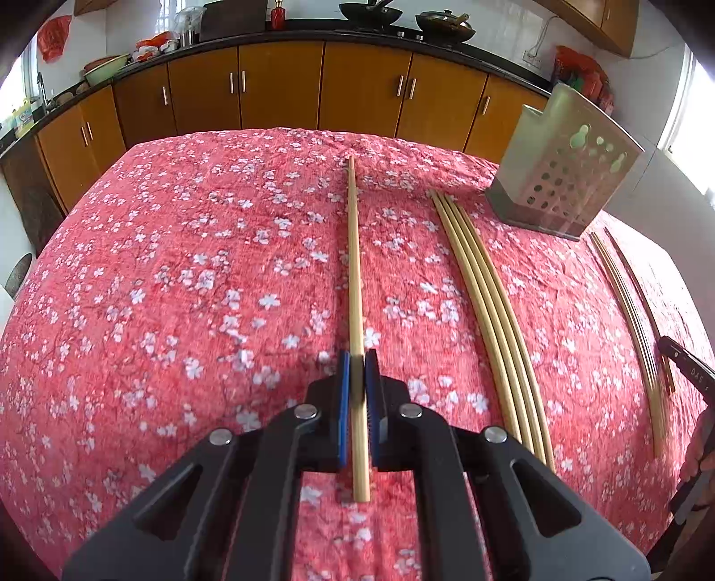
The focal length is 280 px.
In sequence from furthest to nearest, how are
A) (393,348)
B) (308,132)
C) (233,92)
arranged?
(233,92) > (308,132) > (393,348)

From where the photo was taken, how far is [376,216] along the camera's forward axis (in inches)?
7.75

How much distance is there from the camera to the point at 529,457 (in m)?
0.048

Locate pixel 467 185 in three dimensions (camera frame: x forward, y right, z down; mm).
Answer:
(250, 114, -109)

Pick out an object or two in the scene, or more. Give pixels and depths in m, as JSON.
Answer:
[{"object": "wooden chopstick", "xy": [354, 277], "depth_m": 0.155}, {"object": "perforated metal utensil holder", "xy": [563, 179], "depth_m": 0.174}]

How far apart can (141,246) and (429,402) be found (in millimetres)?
212

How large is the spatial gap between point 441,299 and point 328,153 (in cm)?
18.6

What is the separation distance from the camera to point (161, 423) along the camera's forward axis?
9.4cm

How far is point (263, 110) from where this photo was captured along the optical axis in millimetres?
1017

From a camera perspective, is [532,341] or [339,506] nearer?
[339,506]

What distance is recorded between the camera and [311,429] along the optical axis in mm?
68

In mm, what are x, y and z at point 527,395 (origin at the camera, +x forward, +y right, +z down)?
(121, 93, 56)

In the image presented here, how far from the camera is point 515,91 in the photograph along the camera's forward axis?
0.911 metres

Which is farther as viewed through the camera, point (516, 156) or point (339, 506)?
point (516, 156)

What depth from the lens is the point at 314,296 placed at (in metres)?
0.149

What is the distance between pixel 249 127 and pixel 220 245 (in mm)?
1263

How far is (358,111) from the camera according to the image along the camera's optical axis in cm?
106.9

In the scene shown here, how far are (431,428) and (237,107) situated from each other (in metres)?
1.403
